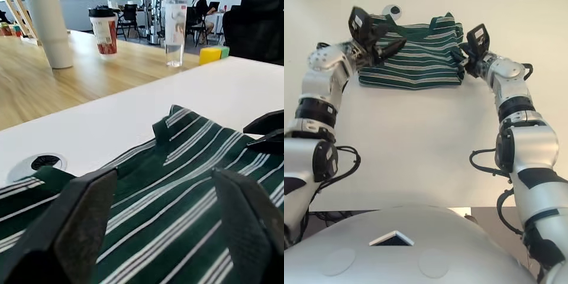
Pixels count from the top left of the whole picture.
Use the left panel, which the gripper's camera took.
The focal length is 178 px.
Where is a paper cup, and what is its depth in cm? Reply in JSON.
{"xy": [103, 30], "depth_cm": 54.6}
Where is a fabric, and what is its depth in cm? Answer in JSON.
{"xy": [201, 194], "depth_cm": 18.2}
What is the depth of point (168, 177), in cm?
20.4
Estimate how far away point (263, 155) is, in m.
0.219
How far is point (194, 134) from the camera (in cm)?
24.6
